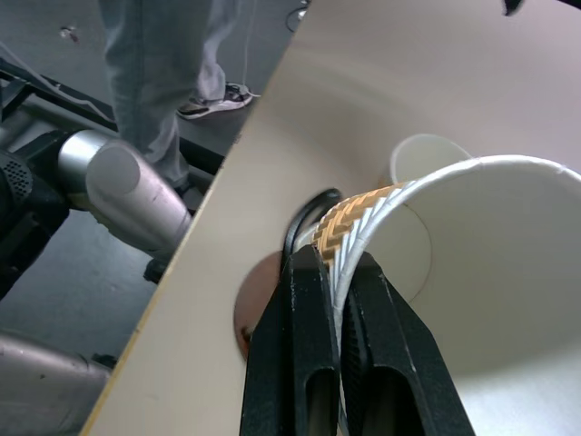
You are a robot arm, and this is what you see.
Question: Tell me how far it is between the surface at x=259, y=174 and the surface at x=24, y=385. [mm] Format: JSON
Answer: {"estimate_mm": 315}

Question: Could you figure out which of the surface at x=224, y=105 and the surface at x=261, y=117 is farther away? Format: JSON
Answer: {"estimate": "surface at x=224, y=105"}

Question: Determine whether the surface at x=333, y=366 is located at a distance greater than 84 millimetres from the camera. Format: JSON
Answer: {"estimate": false}

